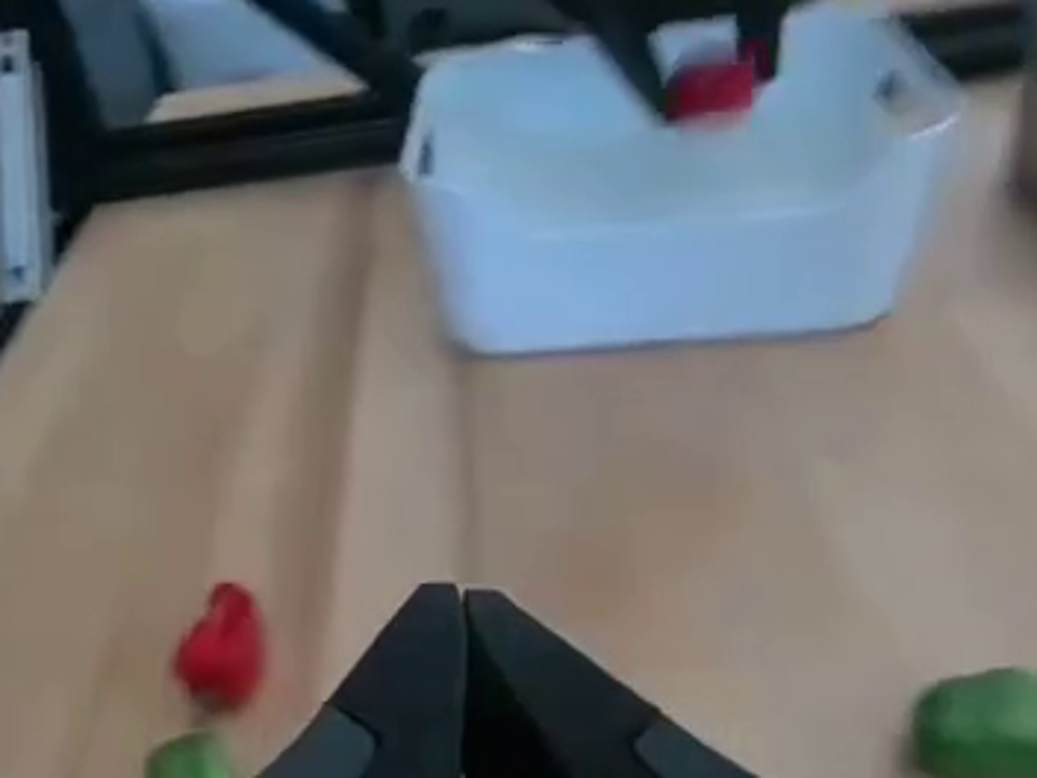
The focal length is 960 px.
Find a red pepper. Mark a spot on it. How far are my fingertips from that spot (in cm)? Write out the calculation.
Where the fingertips would meet: pixel (471, 625), depth ≈ 10.9 cm
Red pepper: pixel (219, 649), depth ≈ 27.6 cm
Forward = object depth − fingertip depth = 27.6 − 10.9 = 16.7 cm
Right of the fingertips ≈ -5.6 cm
Down from the fingertips ≈ 3.6 cm
Total distance = √(forward² + right² + down²) = √(16.7² + (-5.6)² + 3.6²) = 18.0 cm
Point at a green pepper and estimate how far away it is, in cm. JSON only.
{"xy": [1006, 732], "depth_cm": 21.9}
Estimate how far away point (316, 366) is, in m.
0.42
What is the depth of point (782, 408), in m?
0.35
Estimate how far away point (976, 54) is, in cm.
51.5
